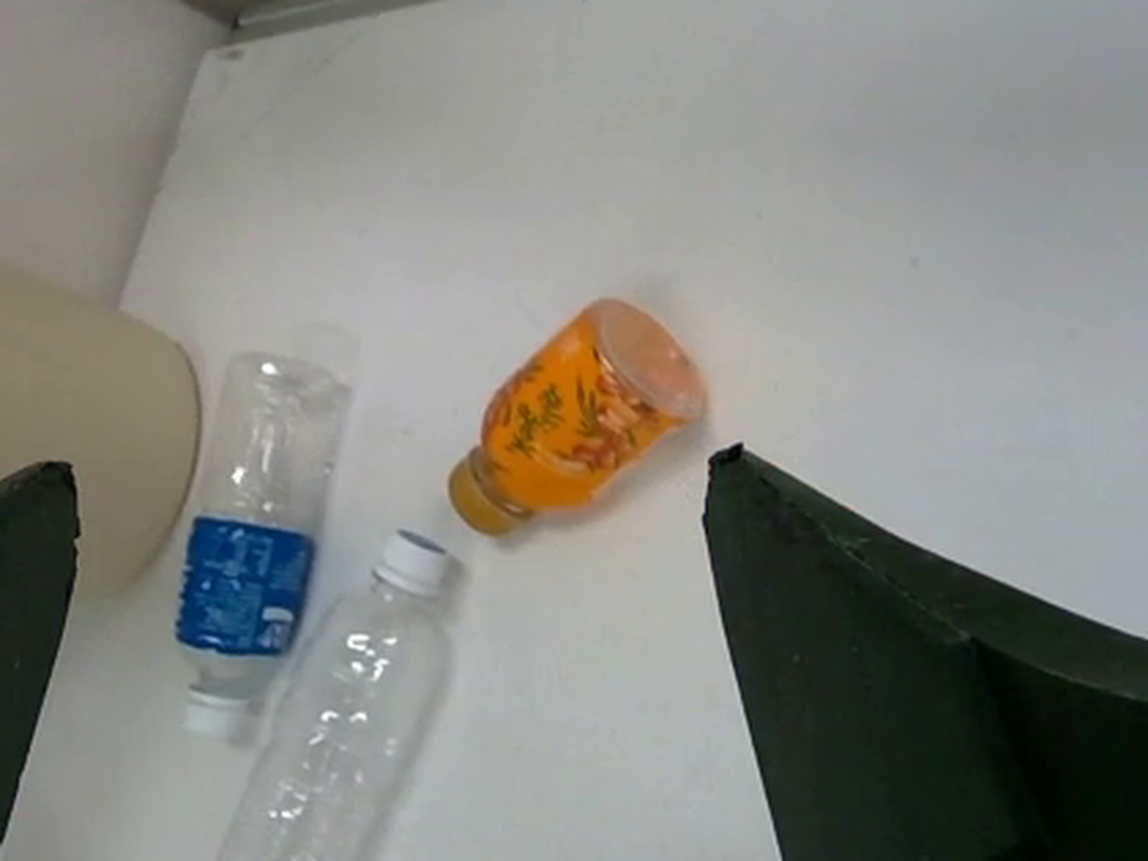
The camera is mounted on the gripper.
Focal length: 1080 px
Prompt: If the orange bottle @ [616, 384] were moved to exactly where the blue-labelled bottle @ [280, 405] is, would it look bigger in the photo?
A. no B. yes
Response: A. no

Prompt: Held up as a printed transparency and seen from its printed side, which side of the blue-labelled bottle @ [280, 405] would the orange bottle @ [616, 384] be on, right or left?
A. right B. left
Response: A. right

Prompt: Pulled directly away from the camera, would the blue-labelled bottle @ [280, 405] lead the way ahead of the orange bottle @ [616, 384]?
A. no B. yes
Response: B. yes

Prompt: To pan the camera from the blue-labelled bottle @ [280, 405] toward the orange bottle @ [616, 384], which way should it turn, right or left?
A. left B. right
Response: B. right

